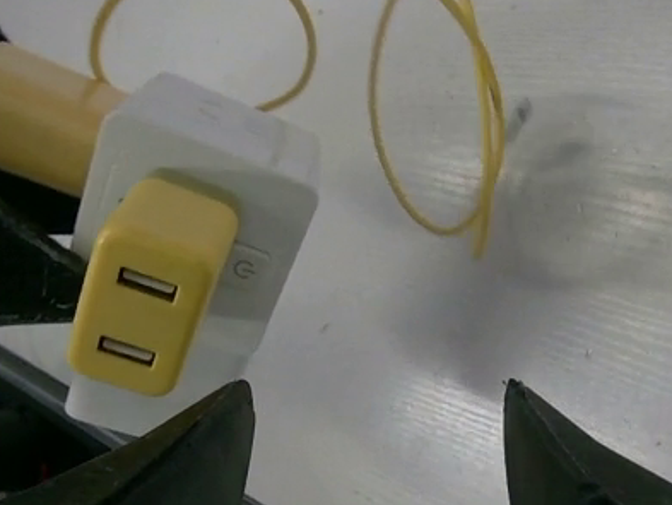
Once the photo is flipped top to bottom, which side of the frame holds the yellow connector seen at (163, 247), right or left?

left

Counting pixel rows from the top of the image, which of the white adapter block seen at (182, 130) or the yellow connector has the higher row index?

the yellow connector

